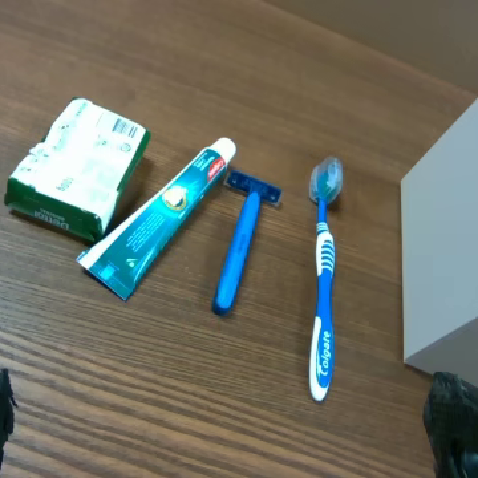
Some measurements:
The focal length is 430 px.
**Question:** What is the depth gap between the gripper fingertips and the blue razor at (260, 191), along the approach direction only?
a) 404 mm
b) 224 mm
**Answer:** b

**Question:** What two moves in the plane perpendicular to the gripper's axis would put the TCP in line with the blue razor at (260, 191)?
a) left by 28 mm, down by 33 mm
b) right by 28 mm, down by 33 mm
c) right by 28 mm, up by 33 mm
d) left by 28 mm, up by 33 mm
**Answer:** b

